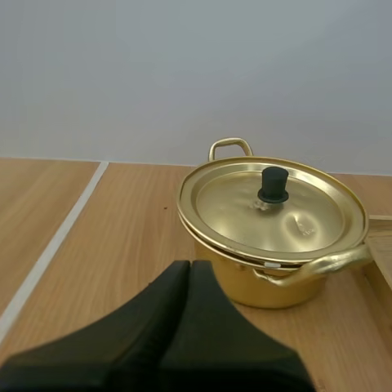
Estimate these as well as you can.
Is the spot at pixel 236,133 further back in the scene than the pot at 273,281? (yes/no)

Yes.

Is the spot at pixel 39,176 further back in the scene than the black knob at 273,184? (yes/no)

Yes.

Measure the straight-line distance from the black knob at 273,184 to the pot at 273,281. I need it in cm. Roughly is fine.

It comes to 8 centimeters.

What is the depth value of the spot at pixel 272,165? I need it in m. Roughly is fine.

0.34 meters, roughly.

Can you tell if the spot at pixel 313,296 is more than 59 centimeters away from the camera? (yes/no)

No.

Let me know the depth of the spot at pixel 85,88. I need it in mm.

Depth: 442 millimeters.

